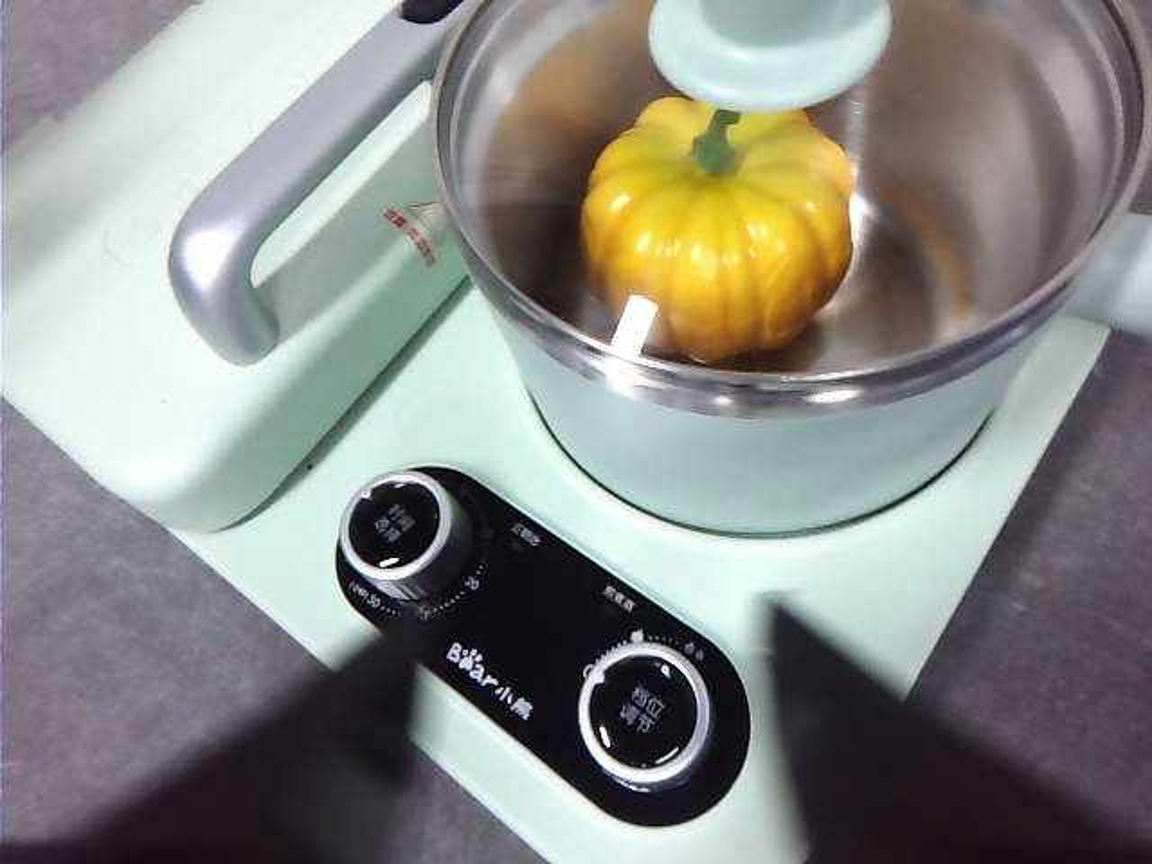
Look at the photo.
<question>would the knob near x=405, y=531 be more than 5 centimeters across</question>
<answer>Nope</answer>
